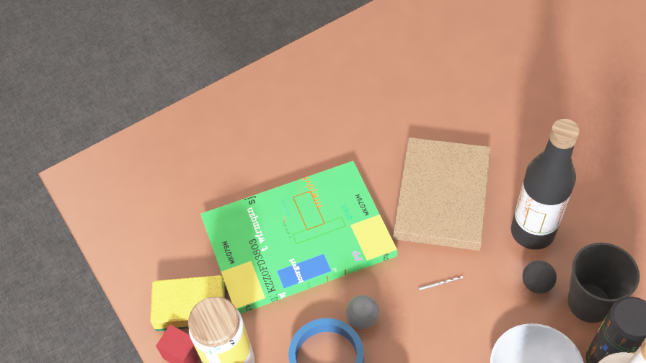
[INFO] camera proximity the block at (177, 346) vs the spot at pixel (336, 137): the block at (177, 346)
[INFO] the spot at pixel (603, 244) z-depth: 1024 mm
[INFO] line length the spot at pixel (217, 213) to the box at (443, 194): 312 mm
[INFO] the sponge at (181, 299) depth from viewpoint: 1080 mm
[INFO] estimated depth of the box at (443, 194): 1155 mm
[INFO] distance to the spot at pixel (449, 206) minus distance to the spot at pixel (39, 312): -952 mm
